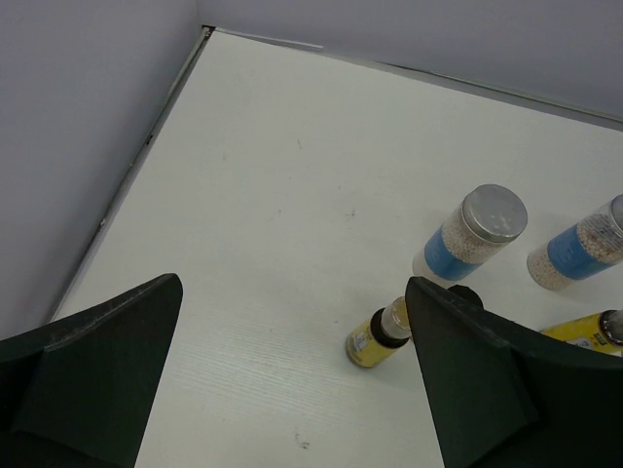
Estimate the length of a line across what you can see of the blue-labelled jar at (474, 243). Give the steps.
True size: about 5.3 cm
Edges: (449, 218), (489, 258)
Size in pixels = sqrt((489 - 449)^2 + (258 - 218)^2) = 57 px
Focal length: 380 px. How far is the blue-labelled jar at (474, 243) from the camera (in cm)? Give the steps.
Depth = focal length * true size / size in pixels = 380 * 5.3 / 57 = 35.3 cm
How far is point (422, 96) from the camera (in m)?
0.601
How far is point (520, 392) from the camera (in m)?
0.072
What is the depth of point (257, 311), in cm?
43.2
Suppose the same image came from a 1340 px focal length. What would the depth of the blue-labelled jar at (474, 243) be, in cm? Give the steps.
Depth = focal length * true size / size in pixels = 1340 * 5.3 / 57 = 124.6 cm
